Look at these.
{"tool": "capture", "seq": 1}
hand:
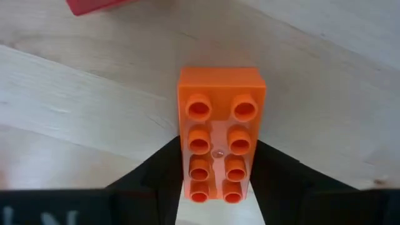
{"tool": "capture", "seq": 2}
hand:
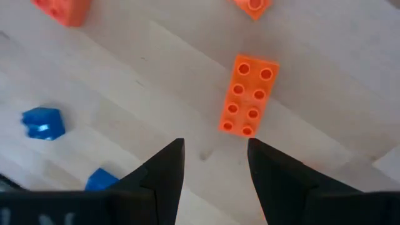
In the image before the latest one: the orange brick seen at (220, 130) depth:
3 in.
